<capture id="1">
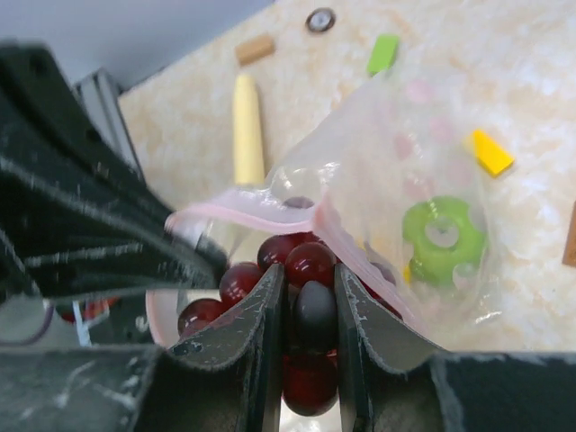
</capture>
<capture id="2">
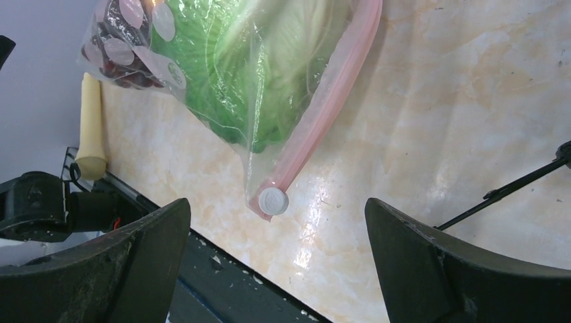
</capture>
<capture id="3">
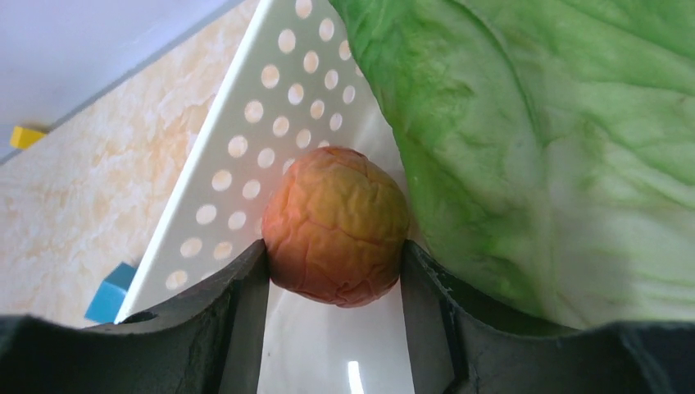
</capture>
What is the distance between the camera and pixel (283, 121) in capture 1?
0.476 m

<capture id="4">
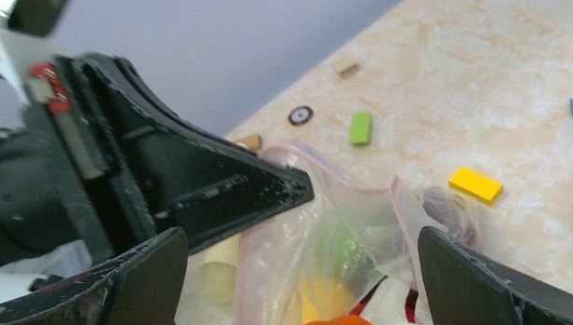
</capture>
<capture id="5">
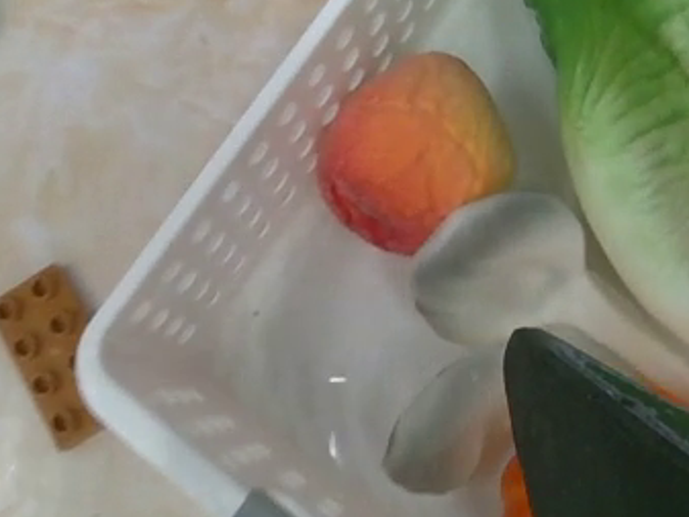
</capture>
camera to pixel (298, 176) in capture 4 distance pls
0.208 m

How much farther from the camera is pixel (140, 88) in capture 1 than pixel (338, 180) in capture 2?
0.321 m

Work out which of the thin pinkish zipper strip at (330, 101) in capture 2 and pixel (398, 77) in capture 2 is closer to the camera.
the thin pinkish zipper strip at (330, 101) in capture 2

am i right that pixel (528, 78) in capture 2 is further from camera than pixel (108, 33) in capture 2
no

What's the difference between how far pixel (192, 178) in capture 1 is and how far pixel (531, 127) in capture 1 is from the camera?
0.108 m

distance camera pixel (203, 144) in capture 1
0.500 m

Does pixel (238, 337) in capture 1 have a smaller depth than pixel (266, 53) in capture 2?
yes

